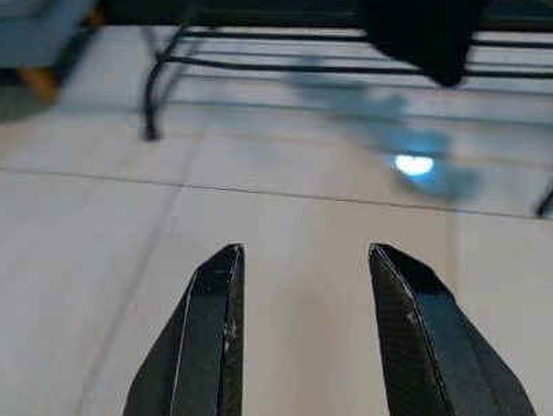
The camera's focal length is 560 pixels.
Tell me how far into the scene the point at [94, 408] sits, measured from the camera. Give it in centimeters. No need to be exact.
83

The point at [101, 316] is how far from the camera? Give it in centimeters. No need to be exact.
92

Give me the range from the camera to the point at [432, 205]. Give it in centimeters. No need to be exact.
101

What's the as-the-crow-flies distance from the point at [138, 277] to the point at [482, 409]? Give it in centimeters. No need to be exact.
94

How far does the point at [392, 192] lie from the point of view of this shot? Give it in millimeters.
1042

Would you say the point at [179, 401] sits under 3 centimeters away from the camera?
No

